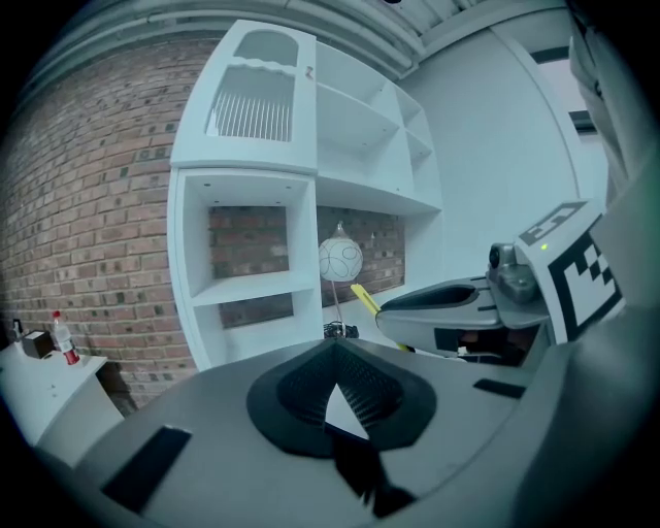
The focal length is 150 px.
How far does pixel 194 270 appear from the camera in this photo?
0.858 feet

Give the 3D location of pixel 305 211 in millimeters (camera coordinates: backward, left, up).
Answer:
(-359, 62, 117)

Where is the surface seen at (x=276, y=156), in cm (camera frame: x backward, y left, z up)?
(-26.9, 11.0, 21.1)

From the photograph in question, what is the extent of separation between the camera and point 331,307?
64.7cm

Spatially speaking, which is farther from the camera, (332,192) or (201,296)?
(332,192)

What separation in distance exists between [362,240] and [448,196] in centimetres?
49.8

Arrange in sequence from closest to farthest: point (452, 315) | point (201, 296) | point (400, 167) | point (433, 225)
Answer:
1. point (452, 315)
2. point (201, 296)
3. point (400, 167)
4. point (433, 225)

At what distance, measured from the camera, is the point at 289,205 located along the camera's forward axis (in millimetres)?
479

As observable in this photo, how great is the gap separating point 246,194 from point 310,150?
197mm

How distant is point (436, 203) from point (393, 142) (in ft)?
1.130

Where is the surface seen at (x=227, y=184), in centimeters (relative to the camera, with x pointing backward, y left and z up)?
(-27.8, 22.4, 16.6)

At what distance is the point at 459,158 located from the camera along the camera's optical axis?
54.5cm

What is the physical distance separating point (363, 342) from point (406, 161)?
2.208 feet

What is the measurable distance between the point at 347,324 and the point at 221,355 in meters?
0.481

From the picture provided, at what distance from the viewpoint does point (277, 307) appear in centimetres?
60.6

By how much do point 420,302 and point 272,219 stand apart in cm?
57.5

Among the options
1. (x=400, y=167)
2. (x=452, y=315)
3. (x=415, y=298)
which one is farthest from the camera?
(x=400, y=167)

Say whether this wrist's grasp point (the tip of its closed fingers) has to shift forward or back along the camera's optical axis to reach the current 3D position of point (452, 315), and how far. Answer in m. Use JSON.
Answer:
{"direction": "back", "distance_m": 0.019}

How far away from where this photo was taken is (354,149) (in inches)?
26.03

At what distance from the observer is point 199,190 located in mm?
271

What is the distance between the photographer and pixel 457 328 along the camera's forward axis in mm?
81

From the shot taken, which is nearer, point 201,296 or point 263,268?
point 201,296

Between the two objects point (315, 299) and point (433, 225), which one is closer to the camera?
point (315, 299)

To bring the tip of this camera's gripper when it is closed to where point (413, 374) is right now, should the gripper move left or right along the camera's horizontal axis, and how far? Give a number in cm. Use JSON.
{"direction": "right", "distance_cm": 2.6}

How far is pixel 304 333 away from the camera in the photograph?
462 mm

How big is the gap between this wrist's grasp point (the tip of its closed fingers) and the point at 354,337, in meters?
0.418

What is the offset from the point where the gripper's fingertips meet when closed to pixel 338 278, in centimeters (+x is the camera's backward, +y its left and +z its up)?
(-29.3, -1.0, 0.7)
